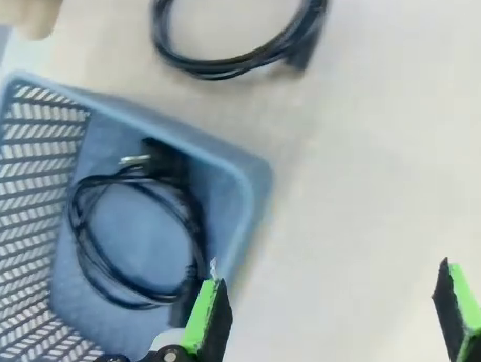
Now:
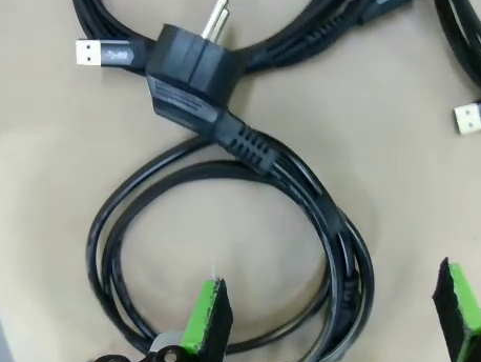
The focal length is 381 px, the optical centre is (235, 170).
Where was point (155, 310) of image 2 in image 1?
[180, 42]
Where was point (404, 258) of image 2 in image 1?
[350, 19]
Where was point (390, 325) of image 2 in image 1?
[337, 70]
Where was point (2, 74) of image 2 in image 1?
out of view
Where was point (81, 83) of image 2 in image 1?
out of view
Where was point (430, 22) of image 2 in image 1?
out of view
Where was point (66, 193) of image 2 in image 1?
out of view
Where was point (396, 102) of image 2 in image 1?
out of view
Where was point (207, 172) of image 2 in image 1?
out of view
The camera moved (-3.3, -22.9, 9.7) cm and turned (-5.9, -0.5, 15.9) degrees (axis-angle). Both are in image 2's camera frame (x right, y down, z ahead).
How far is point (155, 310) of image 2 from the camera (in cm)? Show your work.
In image 1: (180, 42)
Lens distortion: too large to triangulate
Depth by eye ≈ 23.6 cm
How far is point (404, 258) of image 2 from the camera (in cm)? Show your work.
In image 1: (350, 19)
Lens distortion: too large to triangulate
Depth by eye ≈ 18.7 cm
